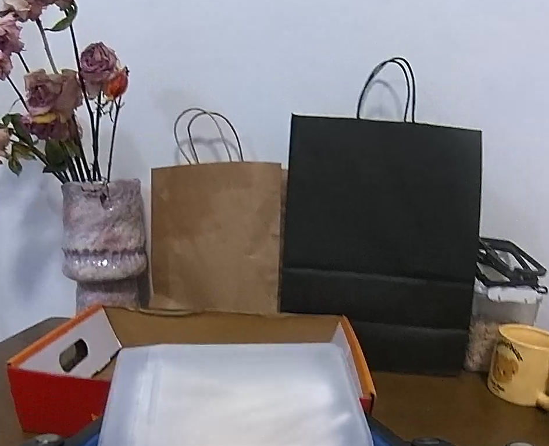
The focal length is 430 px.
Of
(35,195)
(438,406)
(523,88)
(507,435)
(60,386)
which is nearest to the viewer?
(60,386)

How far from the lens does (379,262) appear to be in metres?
0.536

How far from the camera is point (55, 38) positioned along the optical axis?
27.41 inches

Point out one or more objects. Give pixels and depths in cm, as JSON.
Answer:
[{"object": "translucent white plastic container", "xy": [234, 430], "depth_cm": 10.6}, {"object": "yellow mug", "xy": [528, 374], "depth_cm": 42.8}]

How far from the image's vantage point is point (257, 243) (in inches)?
23.73

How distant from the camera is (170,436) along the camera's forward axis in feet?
0.329

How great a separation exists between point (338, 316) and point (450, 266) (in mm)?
160

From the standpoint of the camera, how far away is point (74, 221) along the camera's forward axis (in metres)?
0.578

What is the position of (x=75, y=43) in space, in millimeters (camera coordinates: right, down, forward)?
(-350, -351, 691)

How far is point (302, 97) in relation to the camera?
64.8 cm

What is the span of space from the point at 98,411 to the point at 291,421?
0.280 meters

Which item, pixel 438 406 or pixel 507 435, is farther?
pixel 438 406

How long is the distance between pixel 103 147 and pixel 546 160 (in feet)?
2.400

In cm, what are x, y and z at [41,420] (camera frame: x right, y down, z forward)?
(-21.6, 17.5, 32.6)

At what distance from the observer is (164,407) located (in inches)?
4.31

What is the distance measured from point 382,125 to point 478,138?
12.5 cm

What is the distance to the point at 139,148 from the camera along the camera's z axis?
0.691 m

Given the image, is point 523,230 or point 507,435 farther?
point 523,230
